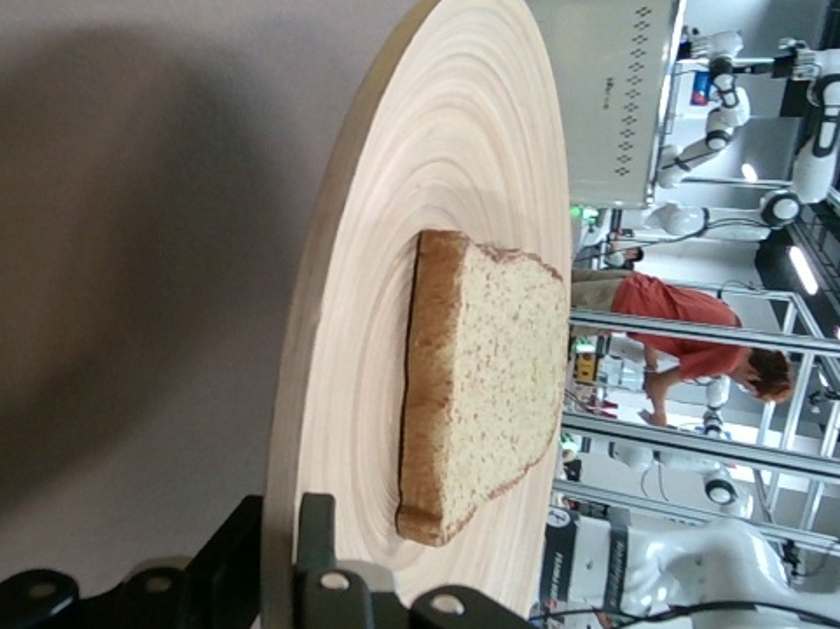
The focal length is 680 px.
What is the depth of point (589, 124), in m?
0.738
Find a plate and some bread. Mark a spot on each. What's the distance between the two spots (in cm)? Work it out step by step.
Plate: pixel (456, 138), depth: about 23.5 cm
Bread: pixel (481, 381), depth: about 24.1 cm
Difference across the image: about 8.6 cm
Depth difference = 24.1 - 23.5 = 0.6 cm
Total distance = sqrt(difference across the image^2 + depth difference^2) = sqrt(8.6^2 + 0.6^2) = 8.6 cm
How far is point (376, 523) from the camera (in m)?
0.212
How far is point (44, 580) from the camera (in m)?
0.116
